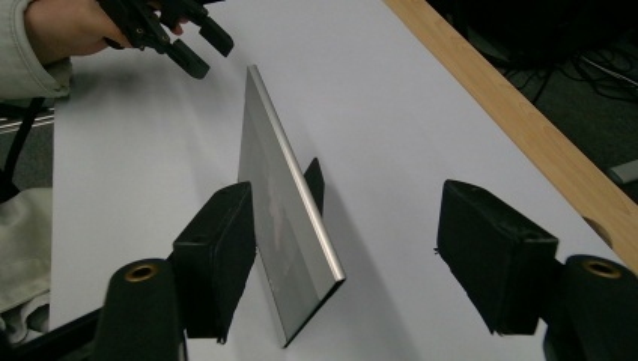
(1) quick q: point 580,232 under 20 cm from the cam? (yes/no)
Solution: no
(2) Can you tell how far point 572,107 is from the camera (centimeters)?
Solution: 151 cm
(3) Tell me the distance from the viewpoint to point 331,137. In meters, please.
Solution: 0.39 m
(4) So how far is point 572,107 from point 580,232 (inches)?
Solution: 60 in
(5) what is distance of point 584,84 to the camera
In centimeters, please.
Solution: 159 cm
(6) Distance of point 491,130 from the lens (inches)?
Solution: 16 in
